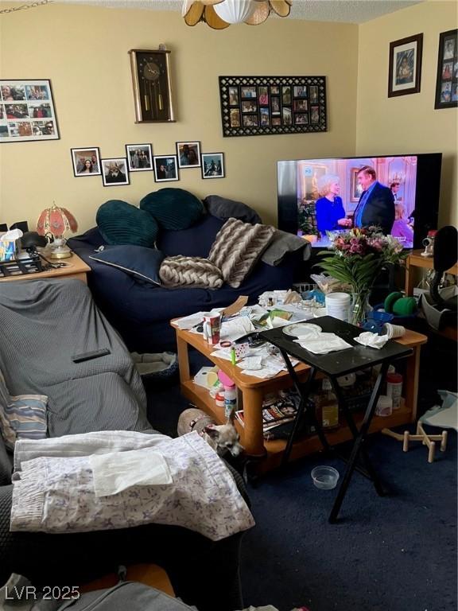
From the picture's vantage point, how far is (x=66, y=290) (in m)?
2.65

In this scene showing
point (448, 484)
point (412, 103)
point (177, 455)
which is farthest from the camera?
point (412, 103)

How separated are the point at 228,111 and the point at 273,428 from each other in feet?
9.37

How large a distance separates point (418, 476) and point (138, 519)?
1.44 m

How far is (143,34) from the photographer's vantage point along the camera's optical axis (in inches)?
142

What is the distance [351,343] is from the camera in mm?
1846

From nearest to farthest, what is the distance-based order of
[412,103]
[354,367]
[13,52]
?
[354,367], [13,52], [412,103]

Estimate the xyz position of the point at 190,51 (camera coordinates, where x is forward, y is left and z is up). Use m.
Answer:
(3.79, 0.30, 2.00)

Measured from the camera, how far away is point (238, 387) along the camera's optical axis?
2223 mm

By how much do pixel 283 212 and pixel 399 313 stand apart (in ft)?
5.30

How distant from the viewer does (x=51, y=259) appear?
3.25m

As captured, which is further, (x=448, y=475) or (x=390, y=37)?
(x=390, y=37)

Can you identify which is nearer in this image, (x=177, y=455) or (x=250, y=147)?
(x=177, y=455)

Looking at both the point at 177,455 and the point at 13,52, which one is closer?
the point at 177,455

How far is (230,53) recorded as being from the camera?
12.9 feet

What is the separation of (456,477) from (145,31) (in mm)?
3573

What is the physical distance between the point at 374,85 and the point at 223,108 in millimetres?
1404

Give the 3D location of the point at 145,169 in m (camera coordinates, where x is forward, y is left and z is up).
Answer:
(3.85, 0.67, 1.09)

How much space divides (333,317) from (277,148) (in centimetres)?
261

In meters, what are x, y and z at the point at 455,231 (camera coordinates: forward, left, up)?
(2.79, -1.31, 0.43)

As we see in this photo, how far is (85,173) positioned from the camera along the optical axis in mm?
3670

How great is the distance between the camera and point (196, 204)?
3.85 m

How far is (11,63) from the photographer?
10.8 feet
